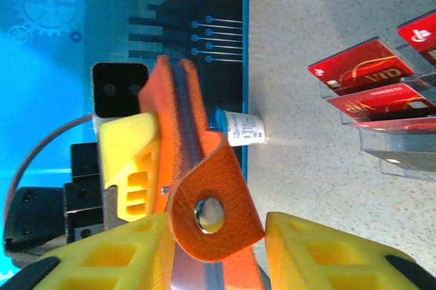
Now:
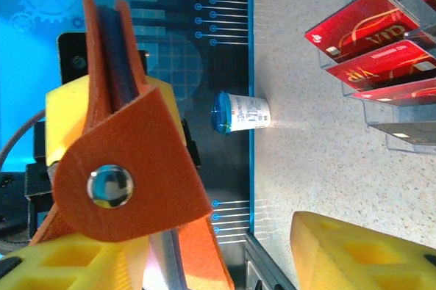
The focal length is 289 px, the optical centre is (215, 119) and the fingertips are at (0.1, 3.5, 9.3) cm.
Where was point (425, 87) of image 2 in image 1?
[417, 123]
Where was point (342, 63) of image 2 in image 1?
[342, 96]
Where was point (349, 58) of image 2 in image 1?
[349, 92]
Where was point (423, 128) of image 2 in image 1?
[413, 155]
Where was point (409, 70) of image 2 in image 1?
[403, 107]
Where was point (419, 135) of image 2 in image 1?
[409, 161]
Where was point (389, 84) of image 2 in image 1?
[385, 117]
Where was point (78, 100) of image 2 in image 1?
[136, 135]
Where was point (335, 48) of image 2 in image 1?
[336, 82]
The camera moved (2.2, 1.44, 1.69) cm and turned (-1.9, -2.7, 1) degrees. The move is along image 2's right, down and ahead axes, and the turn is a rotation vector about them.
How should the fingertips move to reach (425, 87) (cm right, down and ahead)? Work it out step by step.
Same point in image 1: (417, 123)
Lens distortion: small
Corrected for the turn = (417, 123) rotated by (1.9, 2.7, -1) degrees = (438, 110)
Shift in y = 110 - 87 = 23 px
Pixels from centre = 110 - 119 = -9 px
Depth = (focal length · move down - pixels from centre · move ahead) / shift = (289 · 1.44 - (-9) · 1.69) / 23 = (416.16 - (-15.21)) / 23 = 431.37 / 23 = 18.8 cm
Right of the camera ≈ 13.9 cm
Down from the camera ≈ -2.1 cm
From the fingertips = (right, down, depth) - fingertips = (13.9, -2.1, 18.8) - (0.1, 3.5, 9.3) = (13.8, -5.6, 9.5) cm
If I closed now, would that point be between the fingertips? no
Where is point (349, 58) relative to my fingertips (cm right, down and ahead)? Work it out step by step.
Same point in image 1: (349, 92)
Lens distortion: small
Corrected for the turn = (349, 92) rotated by (1.9, 2.7, -1) degrees = (366, 79)
Shift in y = 79 - 58 = 21 px
Pixels from centre = 79 - 119 = -40 px
Depth = (focal length · move down - pixels from centre · move ahead) / shift = (289 · 1.44 - (-40) · 1.69) / 21 = (416.16 - (-67.6)) / 21 = 483.76 / 21 = 23.0 cm
Right of the camera = (x - centre x) · depth / focal length = (349 - 215) · 23.0 / 289 = 10.7 cm
Down from the camera = (y - centre y) · depth / focal length = (58 - 119) · 23.0 / 289 = -4.9 cm
From the fingertips = (right, down, depth) - fingertips = (10.7, -4.9, 23.0) - (0.1, 3.5, 9.3) = (10.6, -8.4, 13.7) cm
If I closed now, would that point be between the fingertips? no
